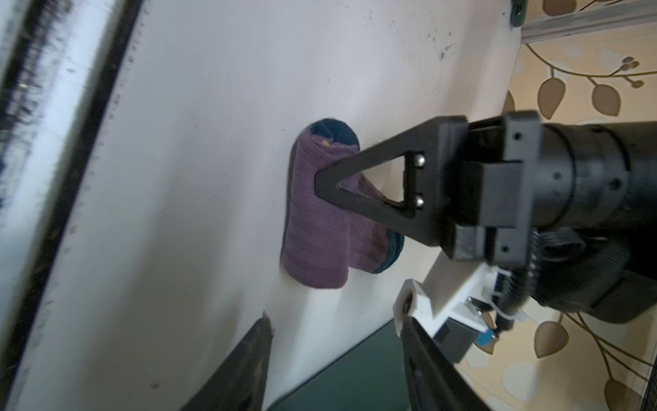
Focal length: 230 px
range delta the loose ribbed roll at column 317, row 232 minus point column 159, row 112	5.2cm.
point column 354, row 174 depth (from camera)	13.9cm.
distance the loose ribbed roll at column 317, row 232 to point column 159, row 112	10.1cm.
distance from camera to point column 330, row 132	15.8cm.
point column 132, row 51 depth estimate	9.2cm.
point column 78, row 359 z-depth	10.0cm.
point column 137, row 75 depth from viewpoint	9.4cm.
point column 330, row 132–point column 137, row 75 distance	10.1cm.
